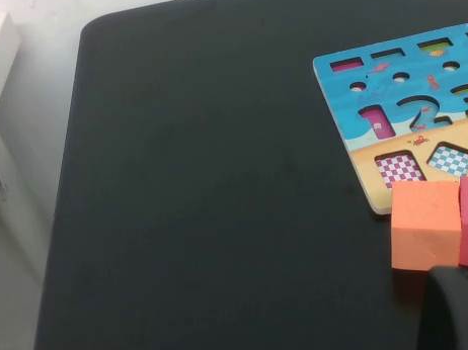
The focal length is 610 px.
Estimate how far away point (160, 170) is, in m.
0.429
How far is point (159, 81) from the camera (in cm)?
52.2
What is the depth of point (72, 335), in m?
0.332
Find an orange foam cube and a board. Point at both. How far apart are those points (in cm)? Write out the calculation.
Orange foam cube: at (425, 219), depth ≈ 30.6 cm
Board: at (413, 101), depth ≈ 42.7 cm
Difference across the image ≈ 7.4 cm
Depth difference = 42.7 − 30.6 = 12.1 cm
Distance = √(difference across the image² + depth difference²) = √(7.4² + 12.1²) = 14.2 cm
